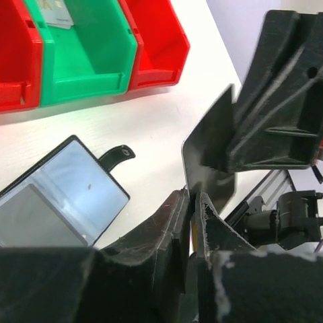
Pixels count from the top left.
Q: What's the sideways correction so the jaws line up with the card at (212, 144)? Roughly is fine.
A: 0.01 m to the right
